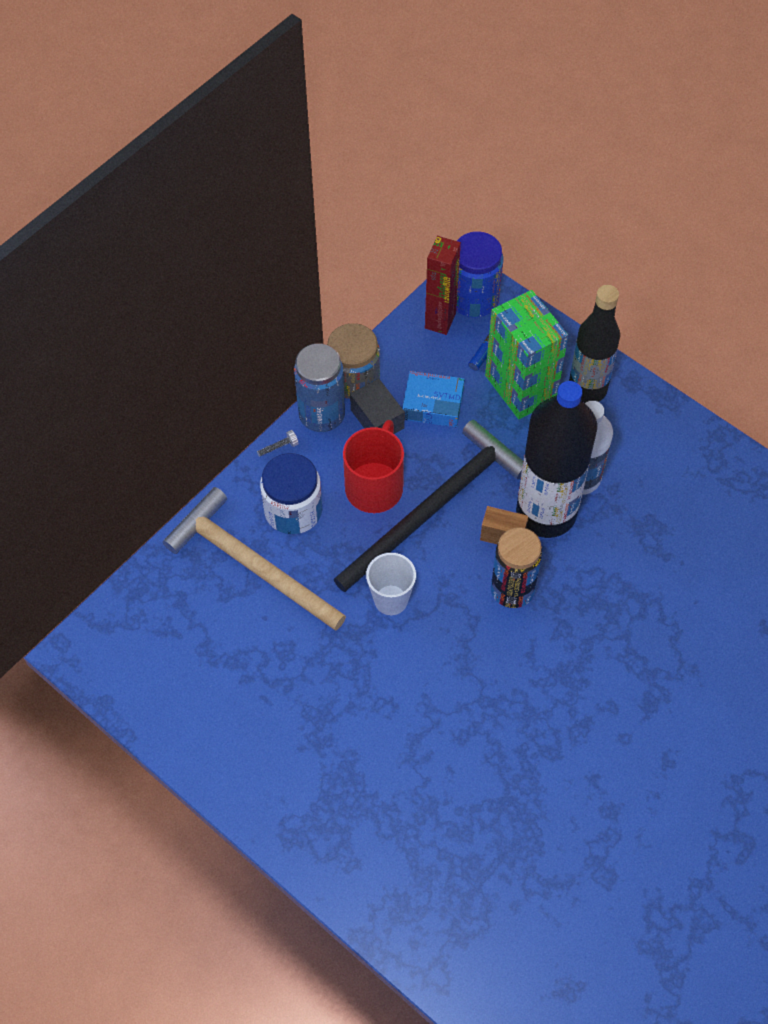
Camera-to-block at (376, 407) range?
(A) 2.13 m
(B) 3.35 m
A
Estimate how far from the lens the spot at (733, 191) is.
(A) 4.76 m
(B) 3.29 m
B
What's the camera depth reading for the jar at (320, 387)?
(A) 4.12 m
(B) 2.06 m
B
How far does the box at (442, 284) lie from the point of view of this shot?
(A) 2.14 m
(B) 0.66 m
(C) 0.98 m
(D) 1.45 m
A
